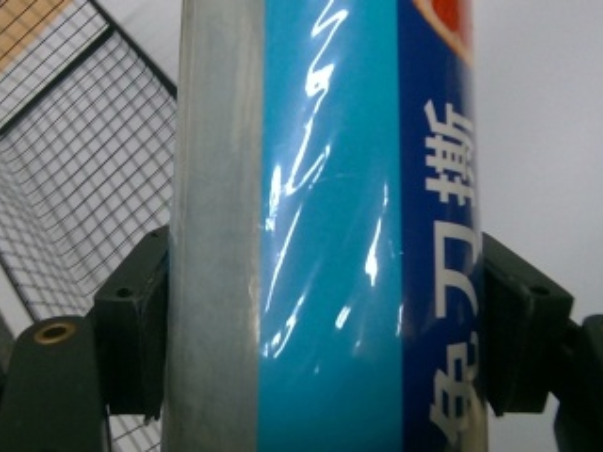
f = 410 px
measured distance the surface at (526, 194) to the surface at (568, 353) = 8.3 inches
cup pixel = no cup in this image
3D dist the surface at (570, 243) to the tube at pixel (323, 226) = 9.5 inches
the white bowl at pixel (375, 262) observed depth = not in this picture
